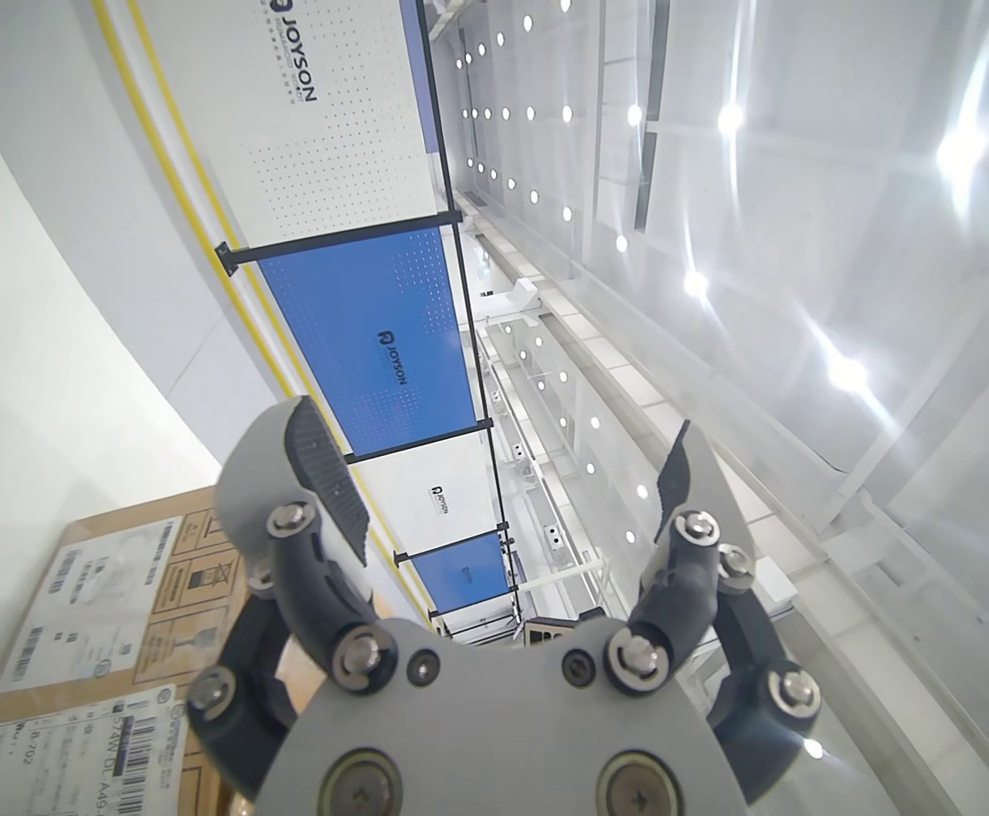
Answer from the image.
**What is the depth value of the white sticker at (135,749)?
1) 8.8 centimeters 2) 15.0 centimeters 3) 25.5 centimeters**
2) 15.0 centimeters

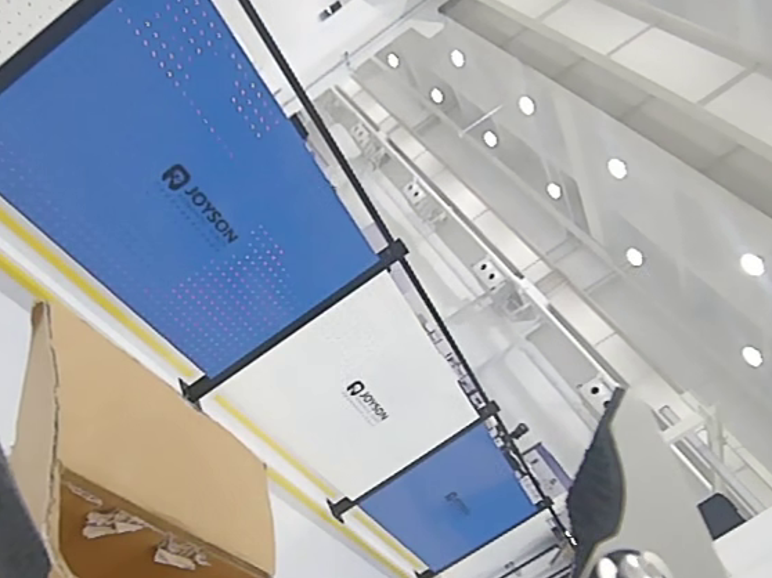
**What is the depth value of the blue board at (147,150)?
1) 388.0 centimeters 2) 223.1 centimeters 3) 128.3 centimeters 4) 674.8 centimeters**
2) 223.1 centimeters

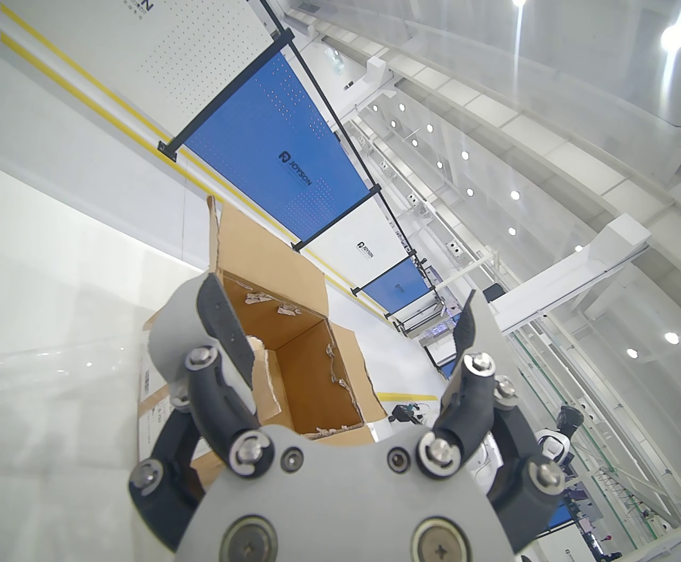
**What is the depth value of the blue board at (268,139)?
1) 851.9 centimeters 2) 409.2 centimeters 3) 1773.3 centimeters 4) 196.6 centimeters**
4) 196.6 centimeters

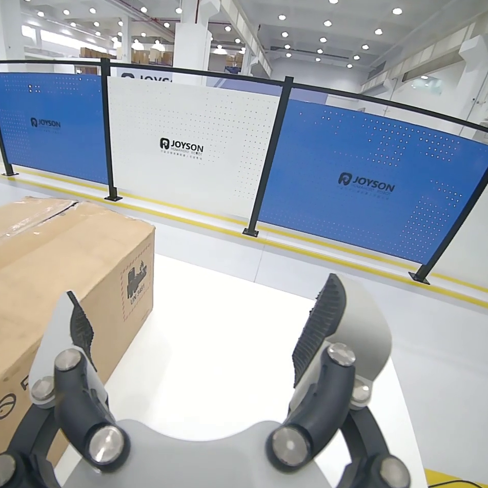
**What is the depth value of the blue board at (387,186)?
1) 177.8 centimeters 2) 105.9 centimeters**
1) 177.8 centimeters

